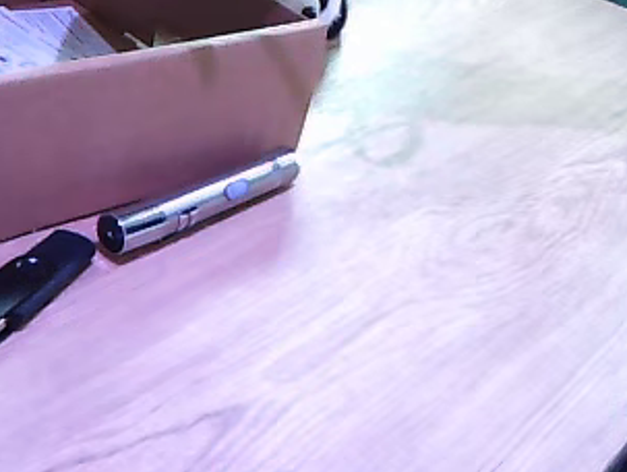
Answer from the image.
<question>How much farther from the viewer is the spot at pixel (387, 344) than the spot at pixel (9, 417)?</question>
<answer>0.07 m</answer>
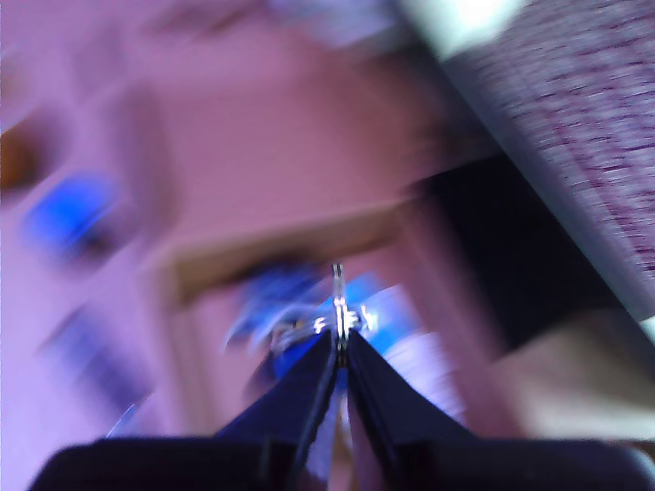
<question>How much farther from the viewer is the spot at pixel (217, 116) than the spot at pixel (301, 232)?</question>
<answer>0.05 m</answer>
